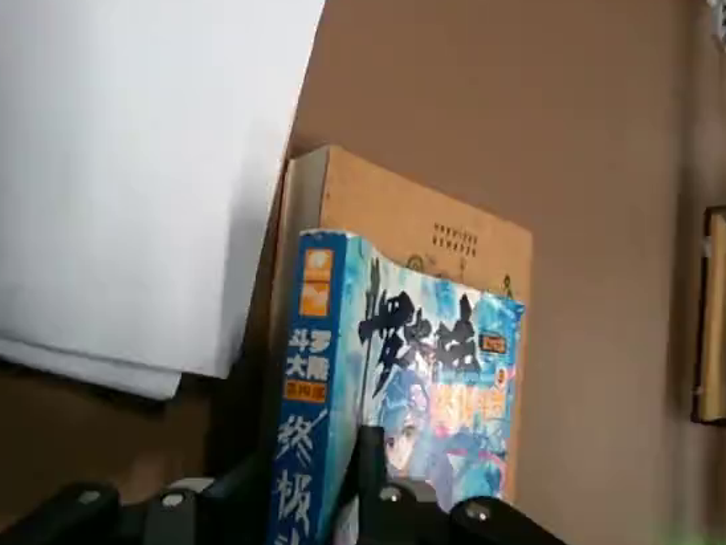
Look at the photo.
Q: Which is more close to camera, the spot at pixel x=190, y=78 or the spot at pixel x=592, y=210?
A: the spot at pixel x=190, y=78
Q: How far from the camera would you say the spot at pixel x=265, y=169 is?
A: 18.1 cm
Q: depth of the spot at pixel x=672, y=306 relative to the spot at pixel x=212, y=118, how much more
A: 43.4 cm
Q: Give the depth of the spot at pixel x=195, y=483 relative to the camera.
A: 12.5 cm
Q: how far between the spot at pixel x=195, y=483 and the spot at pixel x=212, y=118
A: 11.1 cm
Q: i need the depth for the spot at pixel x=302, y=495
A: 12.3 cm
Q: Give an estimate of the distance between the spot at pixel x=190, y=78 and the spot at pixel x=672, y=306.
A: 61.3 cm
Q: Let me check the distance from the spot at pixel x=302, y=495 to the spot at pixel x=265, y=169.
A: 10.9 cm
